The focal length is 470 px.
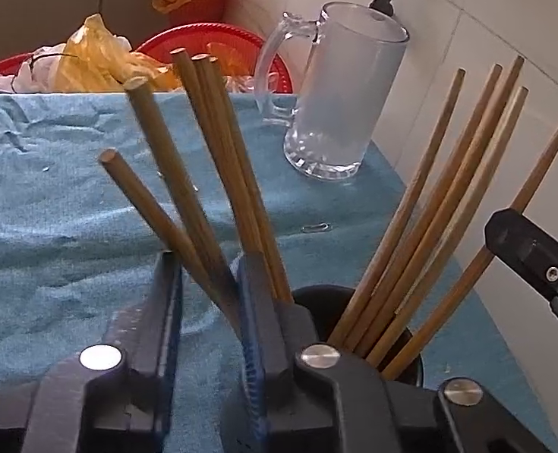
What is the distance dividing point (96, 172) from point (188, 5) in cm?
87.3

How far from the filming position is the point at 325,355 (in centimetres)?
8.5

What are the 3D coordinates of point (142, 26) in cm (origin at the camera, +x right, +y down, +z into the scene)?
(-40.9, -60.2, 128.0)

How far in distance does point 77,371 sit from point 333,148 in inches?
14.85

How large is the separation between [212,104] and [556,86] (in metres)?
0.409

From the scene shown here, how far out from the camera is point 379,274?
21.9cm

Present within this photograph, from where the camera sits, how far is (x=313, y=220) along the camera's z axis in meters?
0.398

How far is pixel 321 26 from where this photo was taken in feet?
1.178

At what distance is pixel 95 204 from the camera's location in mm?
346

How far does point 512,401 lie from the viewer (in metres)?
0.316

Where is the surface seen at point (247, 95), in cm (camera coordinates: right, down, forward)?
(-3.4, -14.5, 50.5)

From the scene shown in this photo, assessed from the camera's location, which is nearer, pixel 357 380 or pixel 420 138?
pixel 357 380

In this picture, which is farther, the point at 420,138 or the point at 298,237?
the point at 420,138

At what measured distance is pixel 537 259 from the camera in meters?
0.153

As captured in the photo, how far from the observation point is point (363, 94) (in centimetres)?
38.4

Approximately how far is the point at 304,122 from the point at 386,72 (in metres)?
0.090

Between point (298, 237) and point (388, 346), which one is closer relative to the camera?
point (388, 346)
